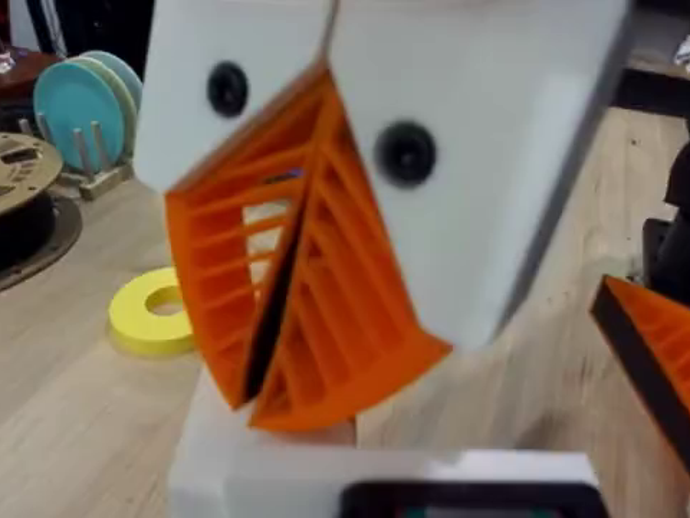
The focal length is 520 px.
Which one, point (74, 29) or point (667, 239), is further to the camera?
point (74, 29)

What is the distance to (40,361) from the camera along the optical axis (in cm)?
37.2

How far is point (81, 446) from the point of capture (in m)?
0.317

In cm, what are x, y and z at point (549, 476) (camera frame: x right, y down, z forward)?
(3.2, 3.4, 8.1)

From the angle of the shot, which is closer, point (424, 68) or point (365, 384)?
point (424, 68)

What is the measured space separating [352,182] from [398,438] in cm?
25.5

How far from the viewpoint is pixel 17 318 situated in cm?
40.7

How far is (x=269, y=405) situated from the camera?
14.0 centimetres

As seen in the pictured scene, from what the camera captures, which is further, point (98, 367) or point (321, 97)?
point (98, 367)

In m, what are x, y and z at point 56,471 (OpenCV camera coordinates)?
(-0.167, 0.123, 0.304)

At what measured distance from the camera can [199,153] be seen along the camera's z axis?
0.128m

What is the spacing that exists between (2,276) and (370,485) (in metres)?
0.463

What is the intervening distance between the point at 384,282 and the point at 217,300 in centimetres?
5.3

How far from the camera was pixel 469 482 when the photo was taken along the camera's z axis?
0.081m

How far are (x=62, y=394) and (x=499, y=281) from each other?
34.4 cm

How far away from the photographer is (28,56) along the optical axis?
1.307 m

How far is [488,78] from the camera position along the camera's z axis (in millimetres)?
87

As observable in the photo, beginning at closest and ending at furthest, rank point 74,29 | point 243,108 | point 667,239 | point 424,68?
1. point 424,68
2. point 243,108
3. point 667,239
4. point 74,29

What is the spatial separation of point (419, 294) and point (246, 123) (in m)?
0.055

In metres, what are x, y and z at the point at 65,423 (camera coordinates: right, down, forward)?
(-0.176, 0.104, 0.330)

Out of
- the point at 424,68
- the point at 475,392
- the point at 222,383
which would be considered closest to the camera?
the point at 424,68

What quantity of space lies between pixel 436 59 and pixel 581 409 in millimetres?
328

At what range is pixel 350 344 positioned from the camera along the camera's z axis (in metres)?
0.124
